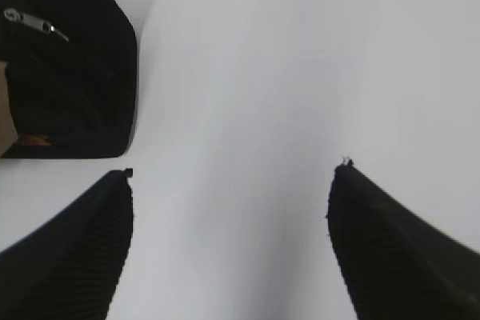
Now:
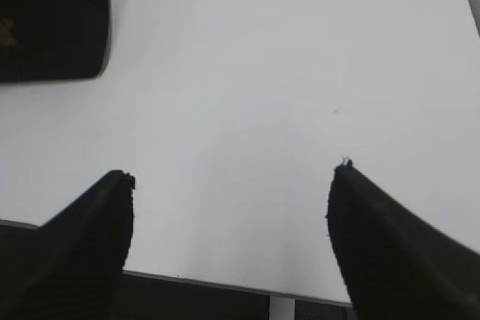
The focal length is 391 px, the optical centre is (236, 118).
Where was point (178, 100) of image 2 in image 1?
[194, 183]
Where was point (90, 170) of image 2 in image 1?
hidden
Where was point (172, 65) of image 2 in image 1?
[192, 142]
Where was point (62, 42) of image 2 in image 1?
[92, 143]
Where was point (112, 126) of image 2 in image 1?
hidden
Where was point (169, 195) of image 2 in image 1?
[179, 280]
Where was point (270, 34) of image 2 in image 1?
[289, 111]
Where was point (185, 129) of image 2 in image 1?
[197, 215]
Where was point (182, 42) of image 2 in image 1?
[204, 114]
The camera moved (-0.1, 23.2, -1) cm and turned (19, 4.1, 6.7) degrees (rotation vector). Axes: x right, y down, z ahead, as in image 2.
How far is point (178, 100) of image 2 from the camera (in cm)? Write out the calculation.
Match in image 1: (194, 183)
Lens distortion: small
Corrected for the turn = (194, 183) rotated by (-19, -4.1, -6.7) degrees = (175, 338)
Disparity in y = 338 - 100 = 238 px
Pixels from centre = 338 - 118 = 220 px
Depth = (focal length × move down - pixels from centre × move ahead) / disparity = (391 × 23.2 - 220 × (-1)) / 238 = (9071.2 - (-220)) / 238 = 9291.2 / 238 = 39.0 cm
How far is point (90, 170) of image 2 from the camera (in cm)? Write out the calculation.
Match in image 1: hidden, so can't triangulate
Estimated depth ≈ 34.4 cm
